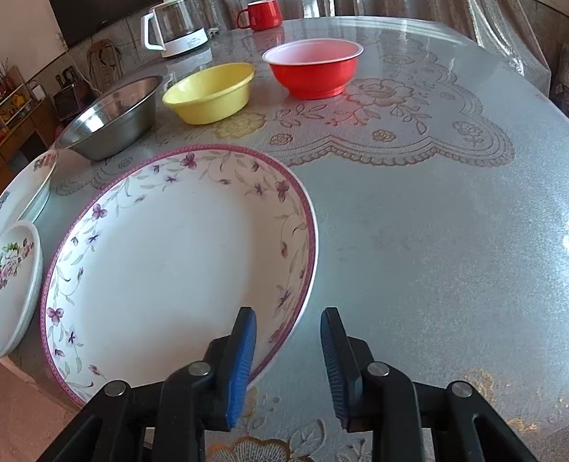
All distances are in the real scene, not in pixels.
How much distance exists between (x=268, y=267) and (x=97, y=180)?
0.868 ft

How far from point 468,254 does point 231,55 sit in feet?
1.849

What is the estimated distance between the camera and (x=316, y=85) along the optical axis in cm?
27.7

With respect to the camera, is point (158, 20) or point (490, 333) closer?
point (490, 333)

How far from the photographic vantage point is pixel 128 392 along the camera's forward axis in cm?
6.2

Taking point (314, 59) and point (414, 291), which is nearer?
point (414, 291)

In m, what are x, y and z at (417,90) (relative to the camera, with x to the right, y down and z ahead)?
(0.164, -0.177, 0.292)

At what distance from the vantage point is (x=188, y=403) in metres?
0.059

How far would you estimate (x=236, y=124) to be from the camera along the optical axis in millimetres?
290

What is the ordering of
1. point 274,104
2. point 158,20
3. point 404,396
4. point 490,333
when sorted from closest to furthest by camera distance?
point 404,396, point 490,333, point 274,104, point 158,20

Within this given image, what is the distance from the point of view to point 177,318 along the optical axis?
0.504 feet

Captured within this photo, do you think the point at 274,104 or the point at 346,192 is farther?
the point at 274,104

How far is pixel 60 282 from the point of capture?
0.162 metres

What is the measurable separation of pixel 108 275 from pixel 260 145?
17.4cm

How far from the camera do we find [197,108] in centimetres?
27.2

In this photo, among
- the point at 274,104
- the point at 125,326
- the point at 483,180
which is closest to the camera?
the point at 125,326

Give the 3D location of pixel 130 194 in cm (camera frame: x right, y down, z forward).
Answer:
(-13.2, -3.2, 21.6)

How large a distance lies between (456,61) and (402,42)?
125mm

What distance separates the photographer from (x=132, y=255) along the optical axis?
190mm

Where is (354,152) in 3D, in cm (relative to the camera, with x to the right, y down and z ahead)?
(5.9, -6.7, 22.7)

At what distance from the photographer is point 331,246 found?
0.570 feet

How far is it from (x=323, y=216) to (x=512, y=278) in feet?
0.449

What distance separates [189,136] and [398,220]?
0.785 ft
